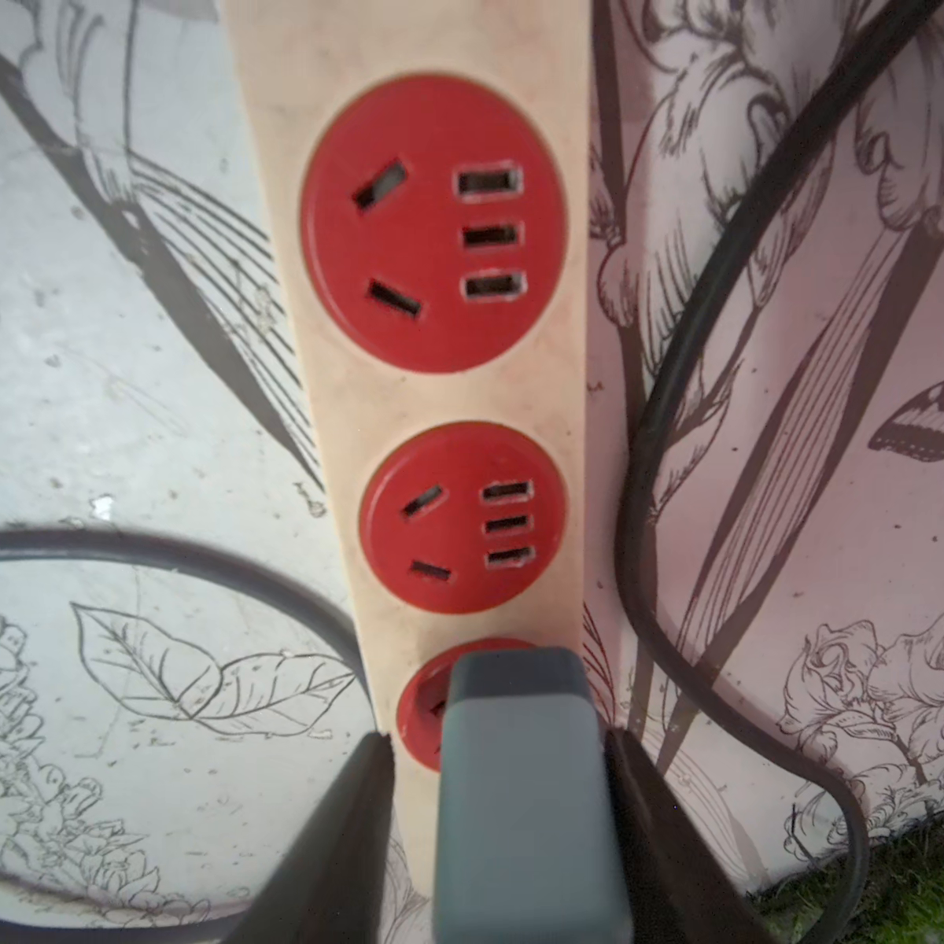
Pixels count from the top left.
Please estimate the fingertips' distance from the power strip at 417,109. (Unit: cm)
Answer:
9.7 cm
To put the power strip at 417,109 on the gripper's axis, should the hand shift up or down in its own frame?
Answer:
up
